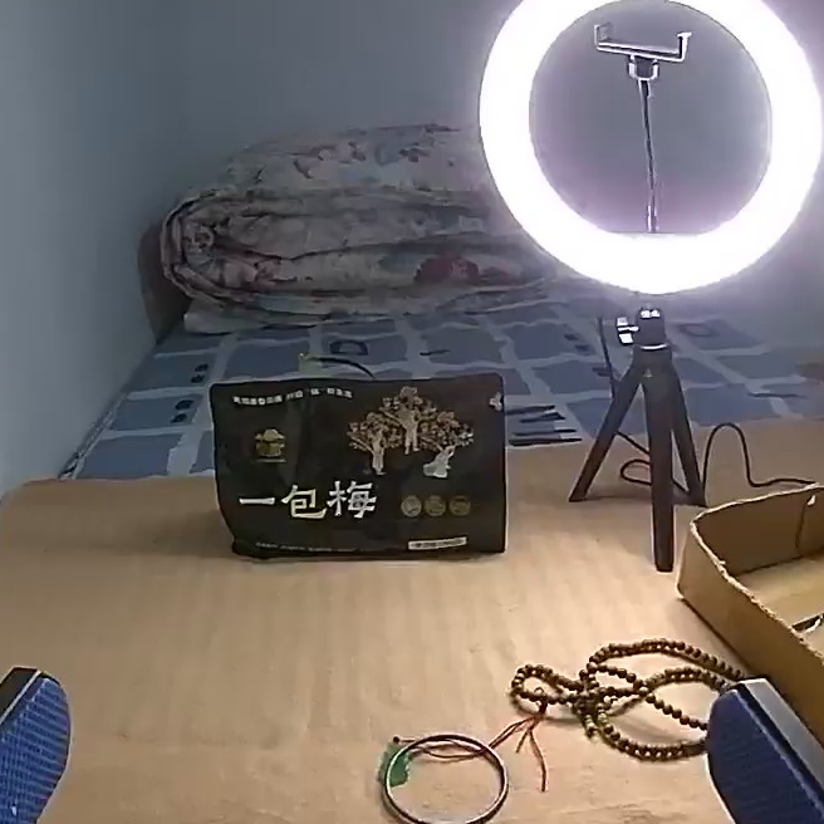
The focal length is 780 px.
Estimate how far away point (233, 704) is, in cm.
47.8
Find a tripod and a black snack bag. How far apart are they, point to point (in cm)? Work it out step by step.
Tripod: pixel (667, 431), depth ≈ 59.4 cm
Black snack bag: pixel (325, 465), depth ≈ 61.9 cm
Difference across the image ≈ 27.6 cm
Depth difference = 61.9 - 59.4 = 2.5 cm
Straight-line distance = √(difference across the image² + depth difference²) = √(27.6² + 2.5²) = 27.7 cm
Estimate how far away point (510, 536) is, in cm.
64.7
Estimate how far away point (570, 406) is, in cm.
93.8
